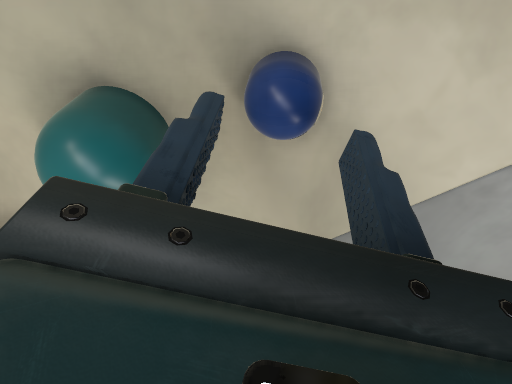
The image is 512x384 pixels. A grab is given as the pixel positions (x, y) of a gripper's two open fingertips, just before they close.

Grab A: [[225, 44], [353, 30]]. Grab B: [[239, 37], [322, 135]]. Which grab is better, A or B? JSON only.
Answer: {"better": "B", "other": "slips"}

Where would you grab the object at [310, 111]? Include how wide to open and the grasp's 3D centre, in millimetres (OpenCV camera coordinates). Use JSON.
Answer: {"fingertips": [[227, 88], [341, 94]], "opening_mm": 65, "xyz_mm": [16, -57, 176]}

